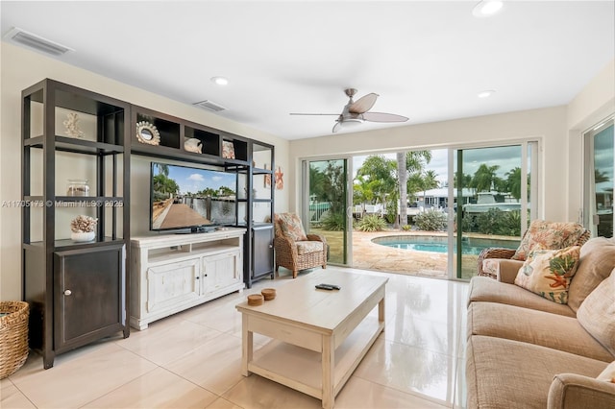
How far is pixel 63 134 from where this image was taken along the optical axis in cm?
246

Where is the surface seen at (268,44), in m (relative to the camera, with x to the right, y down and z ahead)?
(-0.30, -1.25, 2.21)

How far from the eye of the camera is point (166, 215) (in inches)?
120

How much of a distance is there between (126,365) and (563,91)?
190 inches

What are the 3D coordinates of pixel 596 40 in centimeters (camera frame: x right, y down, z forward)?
(215, -122, 212)

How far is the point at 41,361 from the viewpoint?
2.06 m

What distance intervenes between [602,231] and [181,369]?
13.5 ft

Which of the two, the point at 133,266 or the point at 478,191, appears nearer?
the point at 133,266

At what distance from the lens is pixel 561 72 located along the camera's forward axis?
8.63 ft

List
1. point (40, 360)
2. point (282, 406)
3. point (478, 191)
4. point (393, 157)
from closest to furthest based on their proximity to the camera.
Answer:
point (282, 406) < point (40, 360) < point (478, 191) < point (393, 157)

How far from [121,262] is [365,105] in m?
2.60

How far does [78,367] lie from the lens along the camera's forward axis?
1994 mm

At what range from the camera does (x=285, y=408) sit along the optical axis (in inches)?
63.3

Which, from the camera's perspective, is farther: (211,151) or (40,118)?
(211,151)

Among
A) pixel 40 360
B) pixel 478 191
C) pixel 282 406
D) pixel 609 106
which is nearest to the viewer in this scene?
pixel 282 406

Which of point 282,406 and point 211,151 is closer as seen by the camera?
point 282,406

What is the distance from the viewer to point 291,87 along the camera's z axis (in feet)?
9.93

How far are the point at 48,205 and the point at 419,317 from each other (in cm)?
330

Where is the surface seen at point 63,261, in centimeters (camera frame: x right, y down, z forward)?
(-175, 41, 204)

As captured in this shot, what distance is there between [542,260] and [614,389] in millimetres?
1620

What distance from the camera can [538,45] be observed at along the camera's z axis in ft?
7.16

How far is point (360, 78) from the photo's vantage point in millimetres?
2764

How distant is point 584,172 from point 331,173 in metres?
3.44
